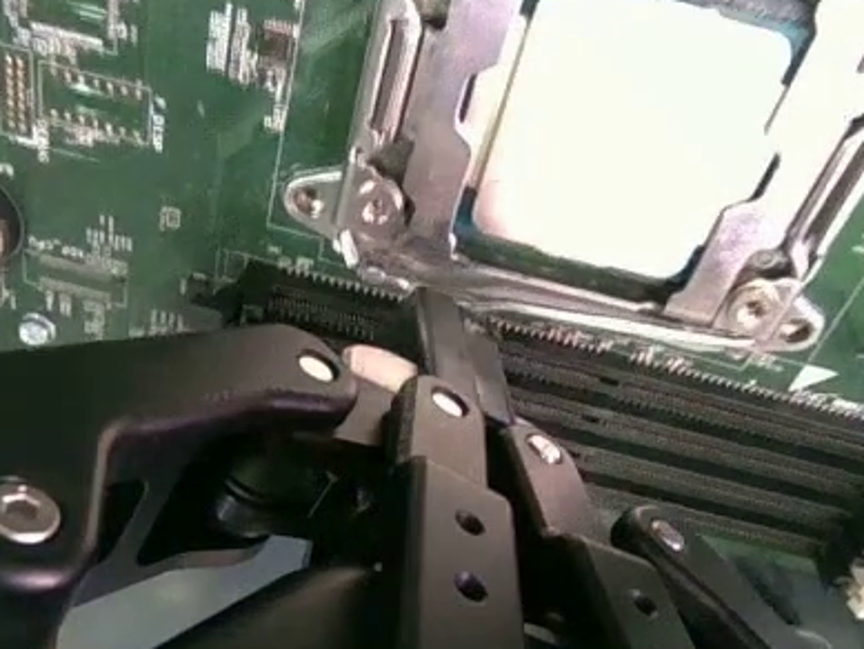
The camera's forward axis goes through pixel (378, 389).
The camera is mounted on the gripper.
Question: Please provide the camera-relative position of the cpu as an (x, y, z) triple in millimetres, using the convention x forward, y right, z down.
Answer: (139, 40, -42)

